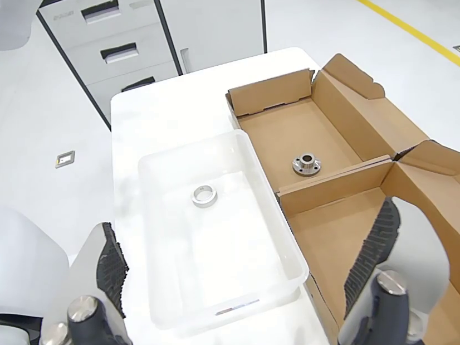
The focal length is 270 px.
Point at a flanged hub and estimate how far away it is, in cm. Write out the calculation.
Location: (306, 165)
Edges: (292, 165), (321, 165)
Span in pixels = 321 - 292 = 29 px
Actual span ~ 5.7 cm
Depth = focal length * actual span / span in pixels = 270 * 5.7 / 29 = 53.1 cm
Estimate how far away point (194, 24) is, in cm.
96.0
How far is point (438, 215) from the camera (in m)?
0.389
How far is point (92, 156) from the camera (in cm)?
155.4
